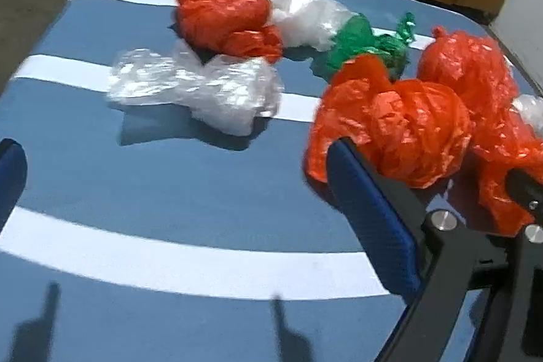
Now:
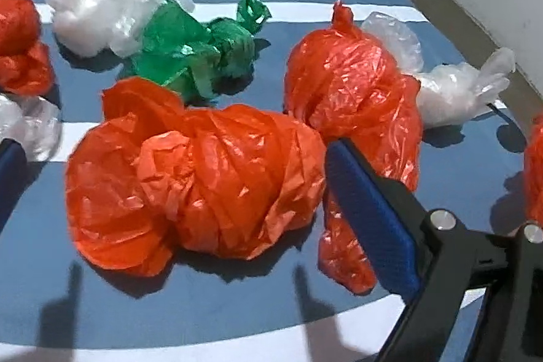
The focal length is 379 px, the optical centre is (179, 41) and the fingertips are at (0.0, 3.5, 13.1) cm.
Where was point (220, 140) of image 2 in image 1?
[425, 97]
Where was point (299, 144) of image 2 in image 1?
[461, 108]
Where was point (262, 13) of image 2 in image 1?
[411, 36]
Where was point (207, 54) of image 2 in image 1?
[383, 56]
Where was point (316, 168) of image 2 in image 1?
[468, 127]
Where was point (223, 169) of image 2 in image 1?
[428, 114]
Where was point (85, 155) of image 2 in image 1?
[330, 104]
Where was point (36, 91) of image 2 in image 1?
[272, 62]
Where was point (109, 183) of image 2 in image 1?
[345, 124]
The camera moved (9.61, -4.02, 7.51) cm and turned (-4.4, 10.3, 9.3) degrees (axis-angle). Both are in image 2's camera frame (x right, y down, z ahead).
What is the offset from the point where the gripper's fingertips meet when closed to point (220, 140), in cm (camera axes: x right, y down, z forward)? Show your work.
In image 1: (425, 97)
Lens distortion: too large to triangulate
Depth ≈ 13.8 cm
Right of the camera = (x - centre x) × depth / focal length = (220 - 179) × 13.8 / 379 = 1.5 cm
Down from the camera = (y - centre y) × depth / focal length = (140 - 41) × 13.8 / 379 = 3.6 cm
From the fingertips = (right, down, depth) - fingertips = (1.5, 3.6, 13.8) - (0.0, 3.5, 13.1) = (1.5, 0.1, 0.7) cm
If I closed now, would that point be between the fingertips? maybe
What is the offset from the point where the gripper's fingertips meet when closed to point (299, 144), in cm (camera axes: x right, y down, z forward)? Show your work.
In image 1: (461, 108)
Lens distortion: noticeable, but triangulation still works here
With the camera's turn undone = (461, 108) rotated by (4.4, -10.3, -9.3) degrees = (370, 37)
Shift in y = 37 - 144 = -107 px
Pixels from centre = 37 - 41 = -4 px
Depth = (focal length × move down - pixels from centre × move ahead) / shift = (379 × (-4.02) - (-4) × 7.51) / (-107) = (-1523.58 - (-30.04)) / (-107) = -1493.54 / (-107) = 14.0 cm
Right of the camera ≈ 4.7 cm
Down from the camera ≈ 4.0 cm
From the fingertips = (right, down, depth) - fingertips = (4.7, 4.0, 14.0) - (0.0, 3.5, 13.1) = (4.7, 0.5, 0.9) cm
If I closed now, would that point be between the fingertips? maybe
